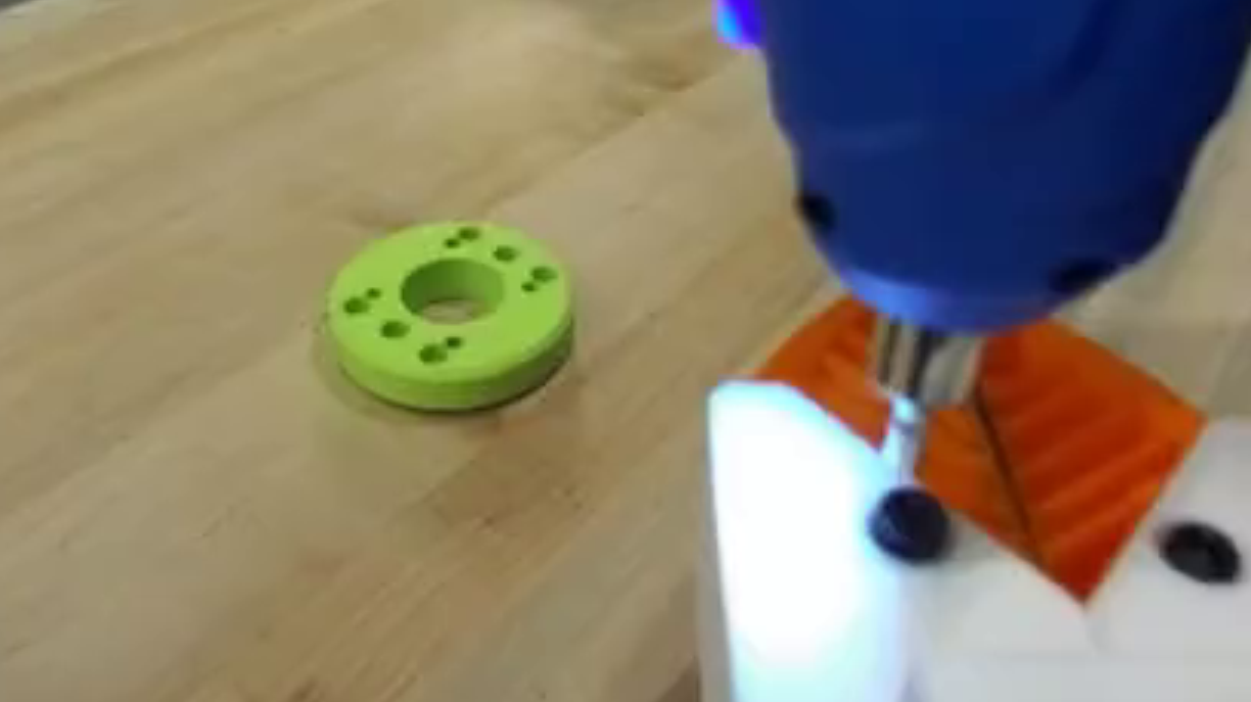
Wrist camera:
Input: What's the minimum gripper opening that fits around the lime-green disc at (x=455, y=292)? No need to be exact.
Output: 9 centimetres or so.
